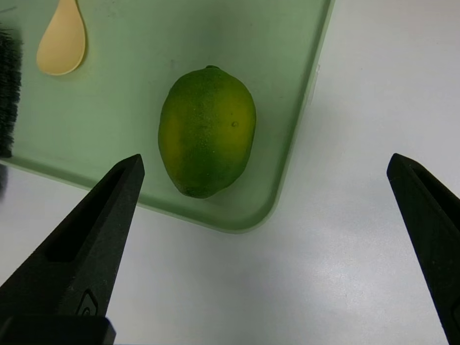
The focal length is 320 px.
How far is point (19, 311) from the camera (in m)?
0.059
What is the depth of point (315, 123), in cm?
24.0
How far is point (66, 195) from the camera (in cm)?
27.0
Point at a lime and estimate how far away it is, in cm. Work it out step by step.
Position in the image: (208, 131)
Opposite edges: (193, 197), (218, 67)
Apparent size = √((218 − 193)² + (197 − 67)²) = 132 px
Real size ≈ 8.2 cm
Depth = focal length × real size ÷ apparent size = 320 × 8.2 ÷ 132 = 19.9 cm
